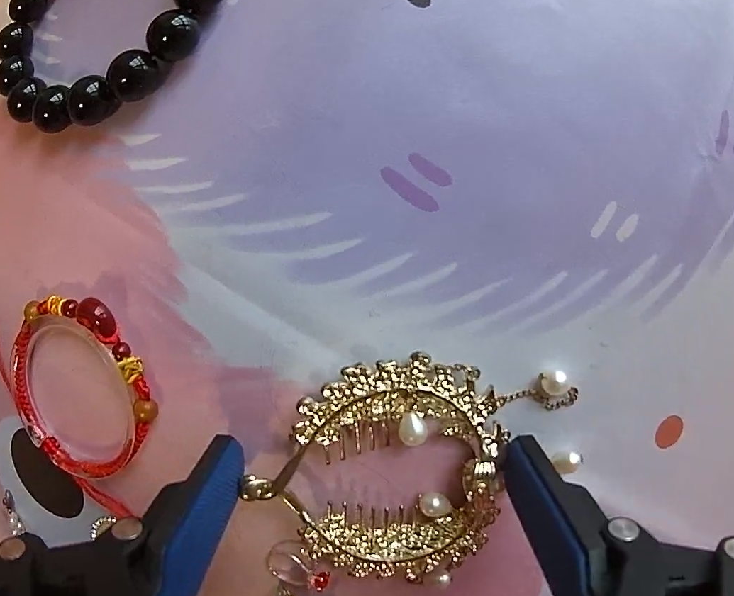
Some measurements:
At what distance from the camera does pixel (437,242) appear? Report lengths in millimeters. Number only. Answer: 107
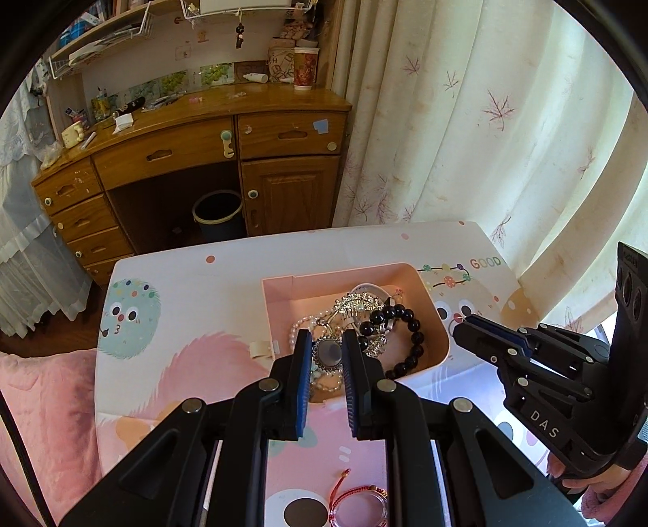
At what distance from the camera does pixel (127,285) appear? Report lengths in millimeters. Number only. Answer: 273
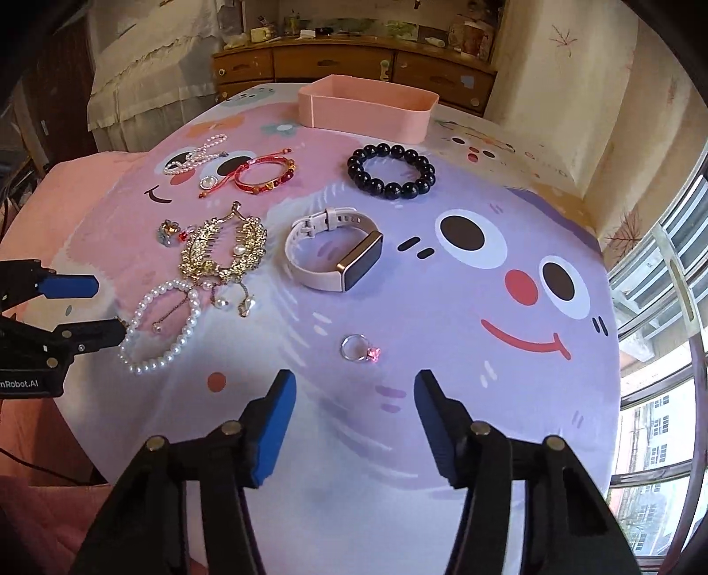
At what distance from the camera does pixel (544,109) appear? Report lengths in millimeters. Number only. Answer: 304
